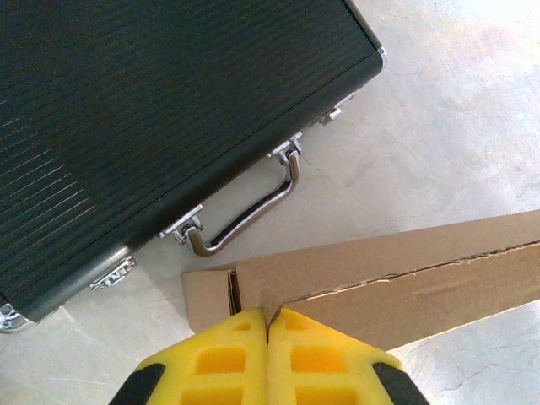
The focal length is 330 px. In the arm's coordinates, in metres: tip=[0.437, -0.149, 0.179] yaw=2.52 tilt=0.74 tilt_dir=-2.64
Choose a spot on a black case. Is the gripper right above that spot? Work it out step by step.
Black case: pixel (139, 105)
Where the gripper would land: (198, 299)
Error right in the image ≈ -0.039 m
Error up in the image ≈ 0.105 m
Image right, in the arm's axes = (cos(yaw), sin(yaw)) = (cos(2.52), sin(2.52)) = (-0.813, 0.582)
Image up, in the arm's axes = (-sin(yaw), cos(yaw)) = (-0.582, -0.813)
Move = error right × image right + error up × image up = -0.039 × (-0.813, 0.582) + 0.105 × (-0.582, -0.813) = (-0.029, -0.108) m
Goal = tip + move = (0.437, -0.149) + (-0.029, -0.108) = (0.408, -0.257) m
Length of the move = √((-0.029)² + (-0.108)²) = 0.112 m
Lined up (within 0.02 m)? 0.112 ≥ 0.02, so no
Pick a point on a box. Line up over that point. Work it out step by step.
Box: pixel (396, 290)
Where the gripper would land: (198, 299)
Error right in the image ≈ 0.047 m
Error up in the image ≈ 0.009 m
Image right, in the arm's axes = (cos(yaw), sin(yaw)) = (cos(2.52), sin(2.52)) = (-0.813, 0.582)
Image up, in the arm's axes = (-sin(yaw), cos(yaw)) = (-0.582, -0.813)
Move = error right × image right + error up × image up = 0.047 × (-0.813, 0.582) + 0.009 × (-0.582, -0.813) = (-0.043, 0.020) m
Goal = tip + move = (0.437, -0.149) + (-0.043, 0.020) = (0.394, -0.129) m
Length of the move = √((-0.043)² + 0.020²) = 0.047 m
Lined up already (within 0.02 m)? 0.047 ≥ 0.02, so no
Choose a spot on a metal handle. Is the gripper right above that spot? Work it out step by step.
Metal handle: pixel (190, 232)
Where the gripper would land: (198, 299)
Error right in the image ≈ -0.003 m
Error up in the image ≈ 0.041 m
Image right, in the arm's axes = (cos(yaw), sin(yaw)) = (cos(2.52), sin(2.52)) = (-0.813, 0.582)
Image up, in the arm's axes = (-sin(yaw), cos(yaw)) = (-0.582, -0.813)
Move = error right × image right + error up × image up = -0.003 × (-0.813, 0.582) + 0.041 × (-0.582, -0.813) = (-0.021, -0.035) m
Goal = tip + move = (0.437, -0.149) + (-0.021, -0.035) = (0.416, -0.184) m
Length of the move = √((-0.021)² + (-0.035)²) = 0.041 m
Lined up (within 0.02 m)? 0.041 ≥ 0.02, so no
